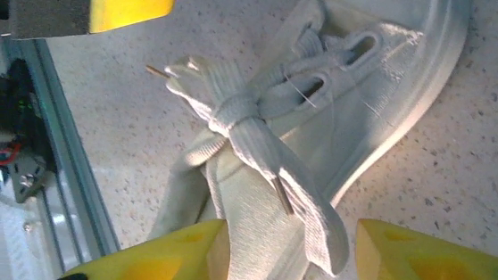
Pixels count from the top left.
To open up space between the gripper and the knot, which way should the gripper move sideways?
right
If the gripper has to avoid the shoe, which way should it move vertically in the image, up or down?
down
With the shoe as the goal, is the required motion of the knot to the left or to the right in the image?
right
